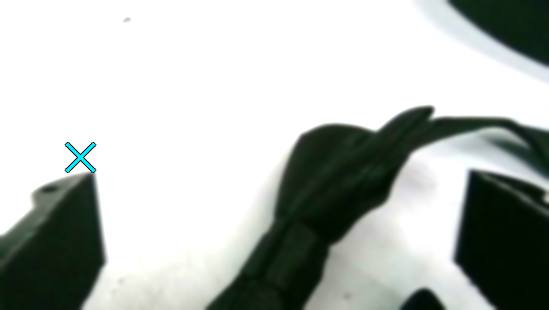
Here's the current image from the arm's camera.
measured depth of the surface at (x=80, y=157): 12.9 cm.
